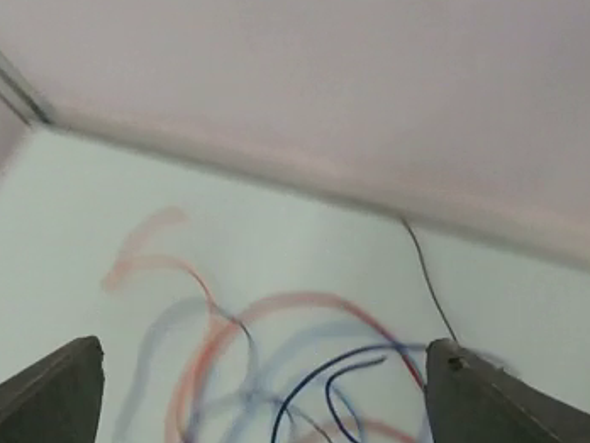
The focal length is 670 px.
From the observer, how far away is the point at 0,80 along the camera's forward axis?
0.72 meters

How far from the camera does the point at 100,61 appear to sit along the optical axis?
613 millimetres

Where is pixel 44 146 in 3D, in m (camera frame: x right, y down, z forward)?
(-0.274, -0.081, 0.722)

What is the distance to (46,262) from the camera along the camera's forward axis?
63.5 cm

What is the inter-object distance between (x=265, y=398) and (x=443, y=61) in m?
0.27

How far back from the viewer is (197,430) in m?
0.50

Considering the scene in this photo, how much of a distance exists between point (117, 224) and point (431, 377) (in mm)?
527

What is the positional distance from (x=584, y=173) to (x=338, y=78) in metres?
0.18

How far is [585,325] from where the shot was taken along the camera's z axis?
1.474ft

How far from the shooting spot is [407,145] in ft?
1.67

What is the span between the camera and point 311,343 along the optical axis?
19.86 inches

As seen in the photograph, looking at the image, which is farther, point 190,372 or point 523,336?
point 190,372

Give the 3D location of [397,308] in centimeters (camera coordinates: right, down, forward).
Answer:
(7.7, 6.5, 49.8)

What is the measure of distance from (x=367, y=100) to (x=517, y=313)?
18.4 centimetres

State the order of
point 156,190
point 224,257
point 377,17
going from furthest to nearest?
point 156,190, point 224,257, point 377,17

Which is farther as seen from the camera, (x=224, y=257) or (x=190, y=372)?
(x=224, y=257)

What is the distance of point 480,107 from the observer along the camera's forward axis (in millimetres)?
433

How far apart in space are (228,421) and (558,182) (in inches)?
11.53

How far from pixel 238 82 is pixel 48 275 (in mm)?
266

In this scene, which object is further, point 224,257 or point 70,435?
point 224,257

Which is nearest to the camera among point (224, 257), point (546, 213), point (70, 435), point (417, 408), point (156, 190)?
point (70, 435)

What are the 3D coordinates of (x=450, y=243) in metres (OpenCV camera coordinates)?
(0.118, 0.018, 0.512)

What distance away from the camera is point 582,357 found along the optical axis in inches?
17.29
